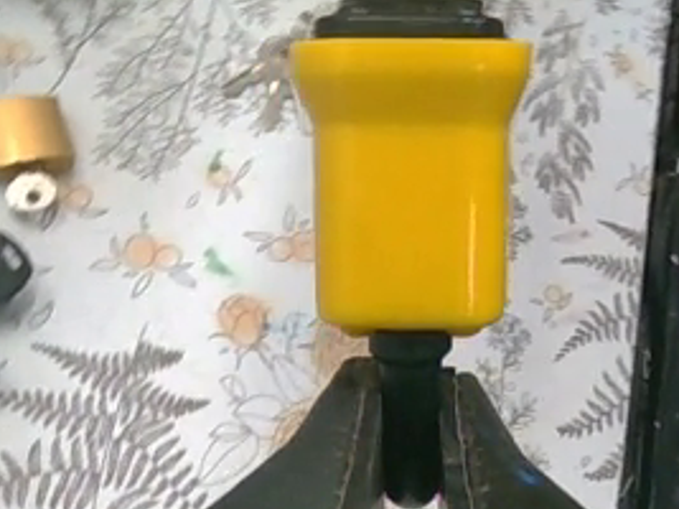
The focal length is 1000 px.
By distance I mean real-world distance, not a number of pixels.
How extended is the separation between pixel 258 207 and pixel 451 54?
0.903ft

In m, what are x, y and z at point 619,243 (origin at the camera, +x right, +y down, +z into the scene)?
(0.119, -0.005, 0.415)

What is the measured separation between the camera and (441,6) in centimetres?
11.5

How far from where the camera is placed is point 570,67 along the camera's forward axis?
44.6 cm

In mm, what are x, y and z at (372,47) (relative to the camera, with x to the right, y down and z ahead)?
(4, -23, 110)

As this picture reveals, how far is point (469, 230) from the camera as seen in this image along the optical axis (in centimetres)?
11.3

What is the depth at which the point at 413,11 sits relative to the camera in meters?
0.114

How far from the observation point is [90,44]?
392 millimetres

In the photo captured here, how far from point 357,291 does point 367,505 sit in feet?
0.079

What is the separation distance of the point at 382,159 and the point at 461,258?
0.047 ft

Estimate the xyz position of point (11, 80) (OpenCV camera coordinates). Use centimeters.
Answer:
(-12.0, -6.4, 37.8)

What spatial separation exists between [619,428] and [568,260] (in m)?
0.071

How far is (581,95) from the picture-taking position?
0.441 m

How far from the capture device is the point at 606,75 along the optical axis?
450 mm

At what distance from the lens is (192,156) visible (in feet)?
1.257

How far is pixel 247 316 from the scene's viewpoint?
0.363 m

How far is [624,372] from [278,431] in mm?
141
